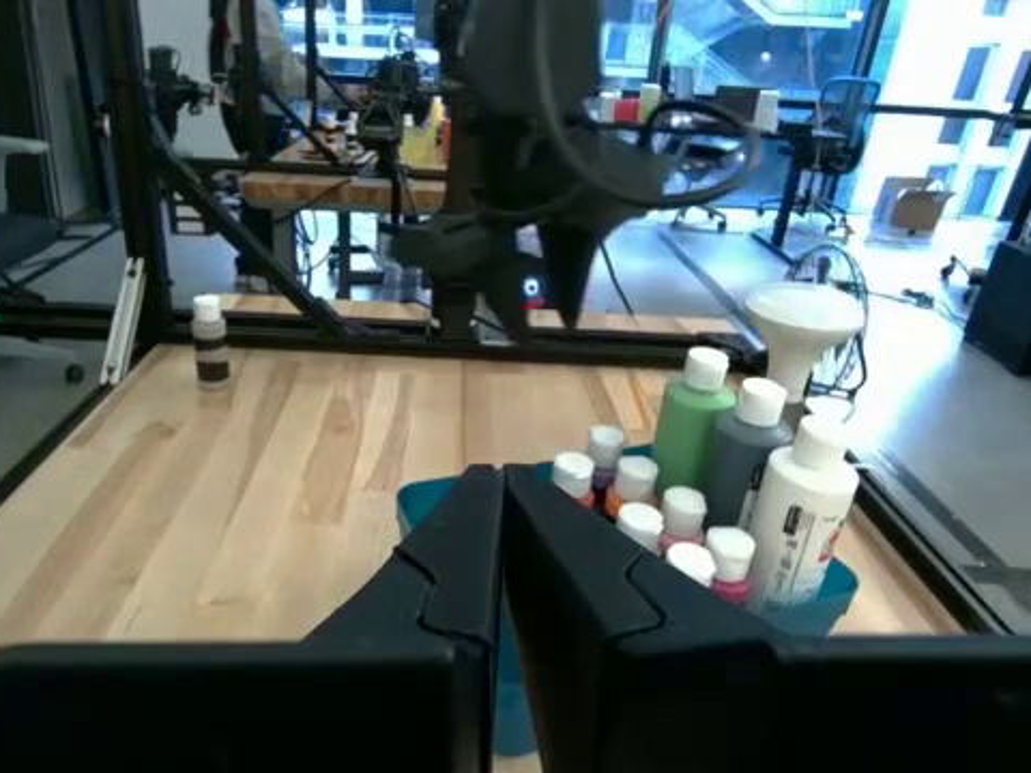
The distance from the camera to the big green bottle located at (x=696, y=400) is 477mm.
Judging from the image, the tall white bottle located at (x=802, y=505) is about 117mm long.
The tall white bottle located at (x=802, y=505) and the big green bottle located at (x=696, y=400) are 105mm apart.
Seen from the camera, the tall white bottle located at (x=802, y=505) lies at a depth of 396mm.
